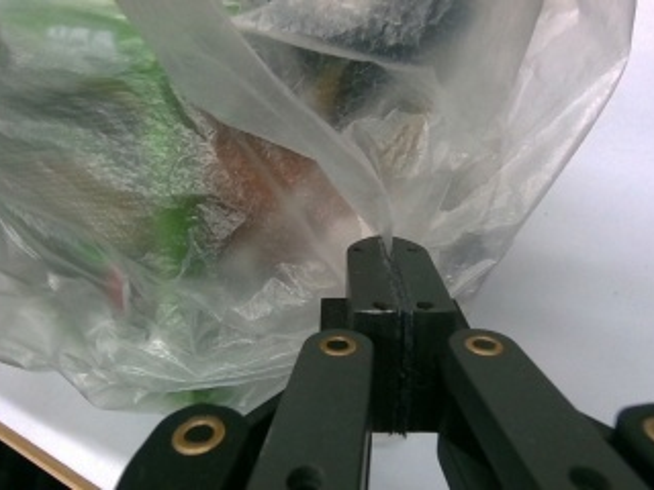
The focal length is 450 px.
Q: how far away is point column 471, row 446 from the camera in this shot
Tell me briefly.
A: Point column 471, row 446 sits about 0.067 m away.
Q: Estimate the camera's range to point column 652, row 164. Tell me briefly.
A: Estimated at 0.206 m.
Q: Say how far point column 471, row 446 is from point column 652, row 164. Tell me briefly.
A: ~0.205 m
Q: Point column 354, row 297 is how far from the camera? Tell me briefly.
A: Depth: 0.085 m.
